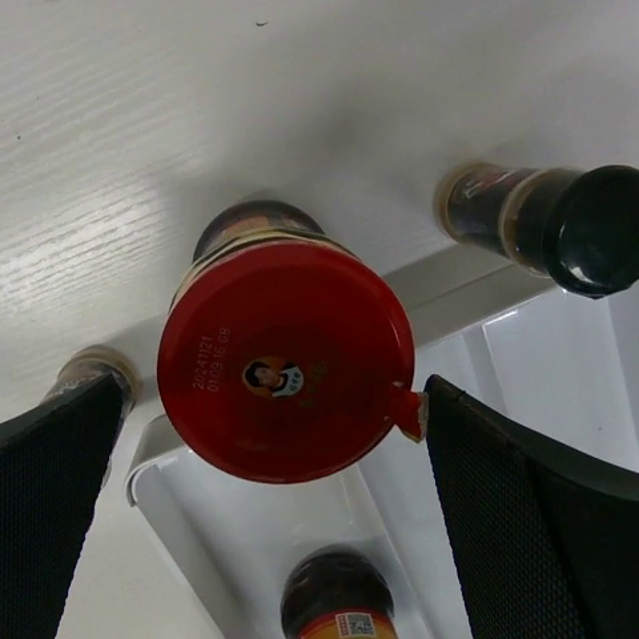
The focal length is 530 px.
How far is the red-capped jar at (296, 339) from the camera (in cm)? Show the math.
Real size: about 6.2 cm
Edges: (158, 353), (409, 328)
Size in the image = sqrt((409 - 158)^2 + (353 - 328)^2) = 252 px
Distance = focal length * real size / size in the image = 530 * 6.2 / 252 = 13.0 cm
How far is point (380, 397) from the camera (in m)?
0.135
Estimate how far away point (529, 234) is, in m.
0.173
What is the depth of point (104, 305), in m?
0.256
